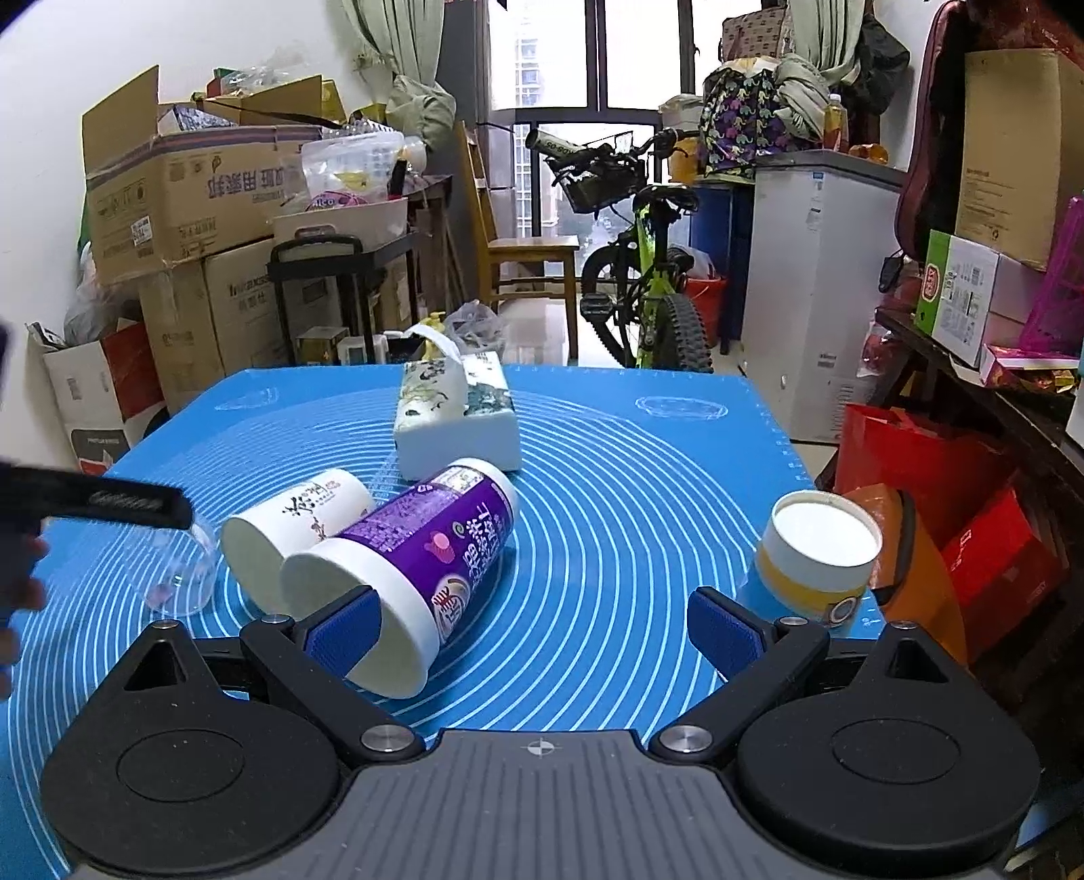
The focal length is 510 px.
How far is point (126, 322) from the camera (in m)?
0.778
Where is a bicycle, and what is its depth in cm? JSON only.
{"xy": [596, 179], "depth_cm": 125.7}
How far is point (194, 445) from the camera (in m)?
0.446
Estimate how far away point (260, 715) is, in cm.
5.5
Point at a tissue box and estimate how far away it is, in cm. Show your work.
Location: (442, 426)
Endpoints: (395, 422), (514, 410)
Span in the image = √((514 - 395)² + (422 - 410)²) = 120 px
True span ≈ 8.7 cm
Distance from the camera = focal length · true span / span in the image = 510 · 8.7 / 120 = 37.0 cm
